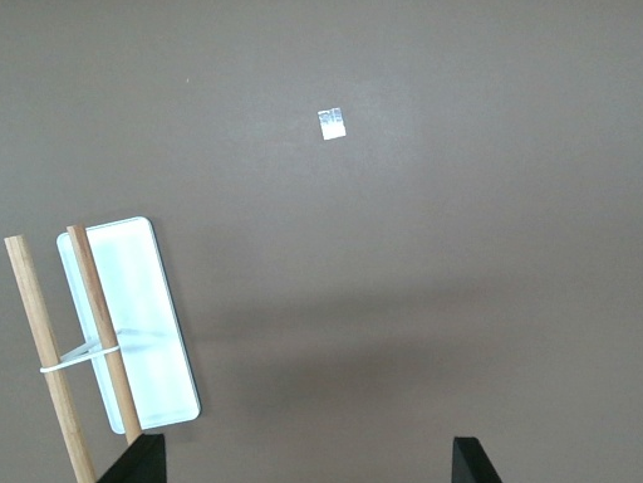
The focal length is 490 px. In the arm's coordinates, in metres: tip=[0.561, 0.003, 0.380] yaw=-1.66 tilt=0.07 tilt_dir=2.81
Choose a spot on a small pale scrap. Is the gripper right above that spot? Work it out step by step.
Small pale scrap: at (330, 118)
Spot straight below the gripper: (338, 264)
Offset right in the image ≈ -0.005 m
Offset up in the image ≈ 0.157 m
Image right, in the arm's axes = (cos(yaw), sin(yaw)) = (cos(-1.66), sin(-1.66)) = (-0.089, -0.996)
Image up, in the arm's axes = (-sin(yaw), cos(yaw)) = (0.996, -0.089)
Move = offset right × image right + offset up × image up = -0.005 × (-0.089, -0.996) + 0.157 × (0.996, -0.089) = (0.157, -0.009) m
New position = tip + move = (0.561, 0.003) + (0.157, -0.009) = (0.718, -0.006) m
Distance to move = √(0.157² + (-0.009)²) = 0.157 m
Lined up (within 0.02 m)? 0.157 ≥ 0.02, so no
